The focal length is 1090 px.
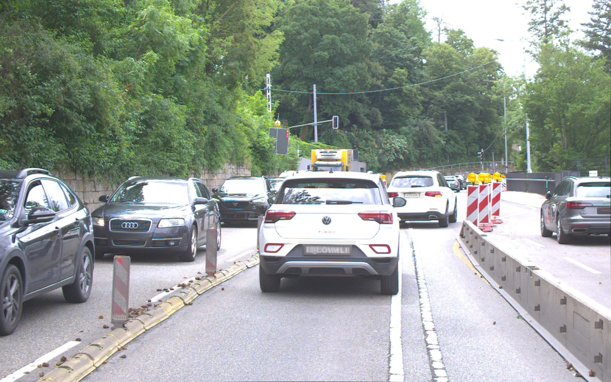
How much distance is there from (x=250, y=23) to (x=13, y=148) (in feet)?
109

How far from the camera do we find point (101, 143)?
2672 cm

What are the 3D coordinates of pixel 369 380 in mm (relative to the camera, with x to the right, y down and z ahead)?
(502, 1450, 8227)

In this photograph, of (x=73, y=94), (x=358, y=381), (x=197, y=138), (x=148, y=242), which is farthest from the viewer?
(x=197, y=138)

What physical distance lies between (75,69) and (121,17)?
8257 millimetres

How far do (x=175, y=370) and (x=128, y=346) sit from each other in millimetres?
1058

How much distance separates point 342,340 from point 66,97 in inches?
554

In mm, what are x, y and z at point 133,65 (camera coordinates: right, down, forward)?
(-4817, -3406, 30842)

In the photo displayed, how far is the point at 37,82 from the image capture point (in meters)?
22.8

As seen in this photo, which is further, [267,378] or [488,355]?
[488,355]

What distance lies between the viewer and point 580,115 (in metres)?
59.4

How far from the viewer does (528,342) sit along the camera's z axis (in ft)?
33.2

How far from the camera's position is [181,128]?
36.3 metres

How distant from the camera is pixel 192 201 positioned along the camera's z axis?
20269 mm

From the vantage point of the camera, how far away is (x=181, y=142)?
36325 millimetres

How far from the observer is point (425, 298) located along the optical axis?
1371 centimetres

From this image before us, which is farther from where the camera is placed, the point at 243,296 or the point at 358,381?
the point at 243,296

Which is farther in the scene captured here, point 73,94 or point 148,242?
point 73,94

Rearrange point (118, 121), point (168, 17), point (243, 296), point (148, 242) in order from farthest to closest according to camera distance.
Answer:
point (168, 17)
point (118, 121)
point (148, 242)
point (243, 296)

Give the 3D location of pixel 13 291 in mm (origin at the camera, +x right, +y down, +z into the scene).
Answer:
(-2616, 938, 9851)

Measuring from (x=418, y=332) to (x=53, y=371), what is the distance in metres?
3.91

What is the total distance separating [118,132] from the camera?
2718 cm

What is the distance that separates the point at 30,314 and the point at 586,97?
55.6 m
